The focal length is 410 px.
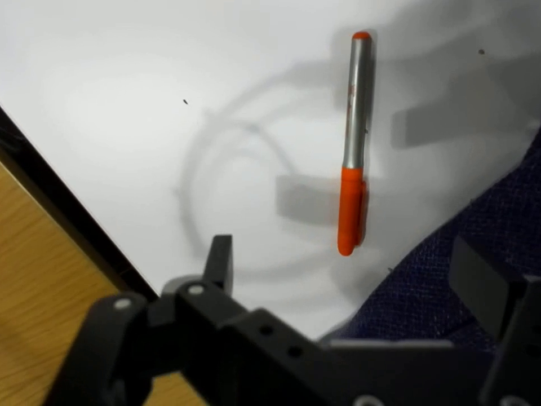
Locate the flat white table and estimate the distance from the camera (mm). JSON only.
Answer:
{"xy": [96, 113], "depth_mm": 271}

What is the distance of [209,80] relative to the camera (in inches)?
9.77

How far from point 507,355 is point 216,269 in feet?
0.261

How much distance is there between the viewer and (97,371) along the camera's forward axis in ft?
0.279

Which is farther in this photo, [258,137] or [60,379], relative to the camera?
[258,137]

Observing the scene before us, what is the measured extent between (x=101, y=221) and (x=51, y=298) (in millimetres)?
99

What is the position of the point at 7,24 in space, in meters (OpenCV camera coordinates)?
(-0.164, -0.111, 0.256)

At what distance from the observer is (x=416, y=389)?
0.275 feet

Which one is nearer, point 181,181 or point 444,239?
point 444,239

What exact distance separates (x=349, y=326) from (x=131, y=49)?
0.757ft

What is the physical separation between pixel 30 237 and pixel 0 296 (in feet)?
0.274

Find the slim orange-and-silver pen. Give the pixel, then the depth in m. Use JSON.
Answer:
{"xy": [354, 129], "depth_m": 0.242}

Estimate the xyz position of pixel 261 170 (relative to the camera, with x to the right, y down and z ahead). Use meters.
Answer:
(-0.006, -0.021, 0.268)

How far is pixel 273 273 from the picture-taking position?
30.1cm

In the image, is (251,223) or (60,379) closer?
(60,379)

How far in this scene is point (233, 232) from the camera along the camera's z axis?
0.292 meters

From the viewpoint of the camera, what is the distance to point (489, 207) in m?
0.230

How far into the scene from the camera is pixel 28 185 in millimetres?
306

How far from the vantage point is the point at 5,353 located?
39.6cm
